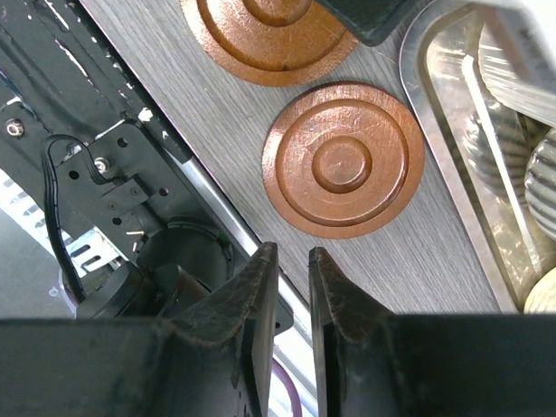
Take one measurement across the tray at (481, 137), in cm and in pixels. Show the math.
Actual size: about 7.7 cm
Opposite edges: (440, 170), (542, 126)
Size in the image = sqrt((542 - 440)^2 + (170 - 126)^2) = 111 px
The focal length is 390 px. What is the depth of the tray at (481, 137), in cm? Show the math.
Depth = focal length * actual size / size in the image = 390 * 7.7 / 111 = 27.1 cm
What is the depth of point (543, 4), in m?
0.082
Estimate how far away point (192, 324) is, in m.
0.073
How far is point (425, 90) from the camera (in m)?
0.243
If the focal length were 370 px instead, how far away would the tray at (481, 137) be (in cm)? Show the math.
Depth = focal length * actual size / size in the image = 370 * 7.7 / 111 = 25.7 cm
